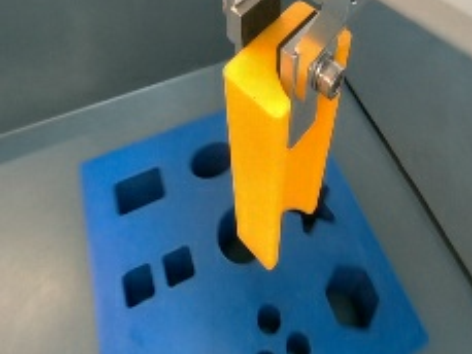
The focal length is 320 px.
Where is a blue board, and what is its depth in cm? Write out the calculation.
Pixel: (188, 315)
Edges: (95, 292), (386, 261)
Span in pixels = sqrt((386 - 95)^2 + (292 - 261)^2) = 293 px
Actual span ≈ 23.4 cm
Distance = focal length * actual span / span in pixels = 320 * 23.4 / 293 = 25.6 cm
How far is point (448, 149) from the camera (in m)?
0.33
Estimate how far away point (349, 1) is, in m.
0.10
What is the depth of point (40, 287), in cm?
29.6
